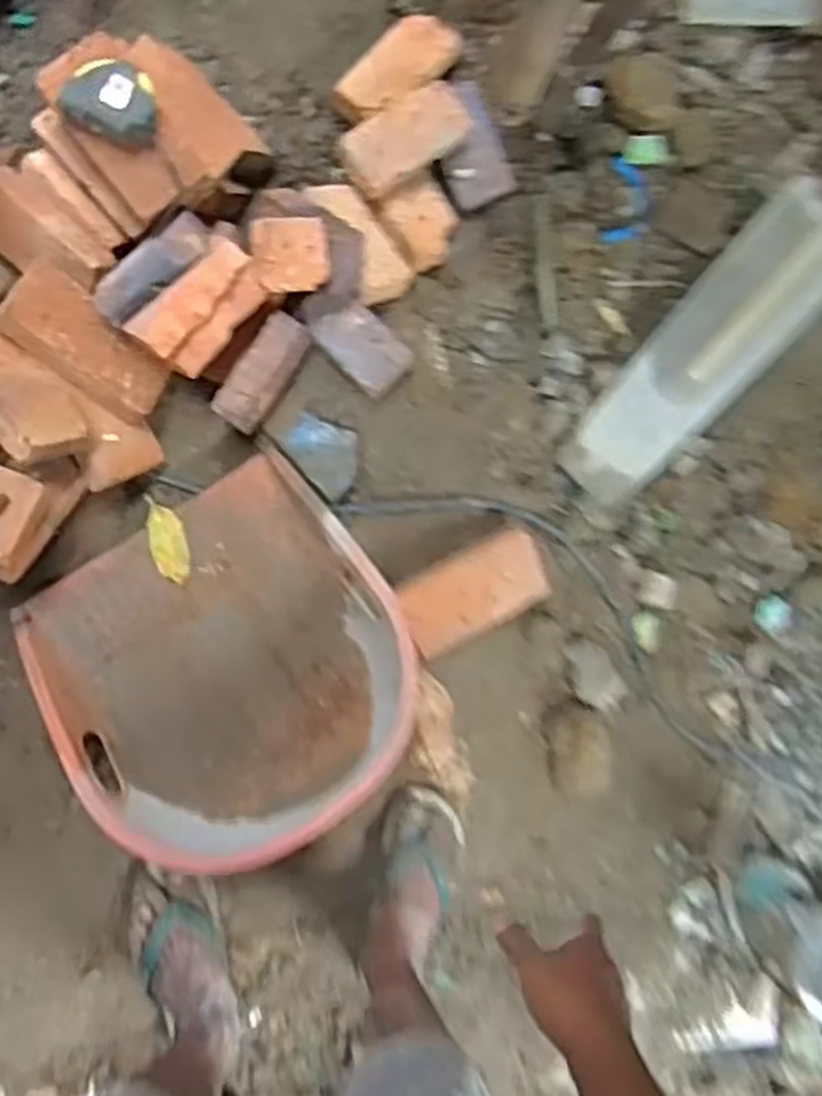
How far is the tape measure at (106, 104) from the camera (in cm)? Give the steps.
Edges: (55, 105), (157, 105)
Physical span ≈ 11.2 cm
Span in pixels = 157 − 55 = 102 px
Focal length ≈ 900 px
Depth = focal length × physical span ÷ span in pixels = 900 × 11.2 ÷ 102 = 98.8 cm
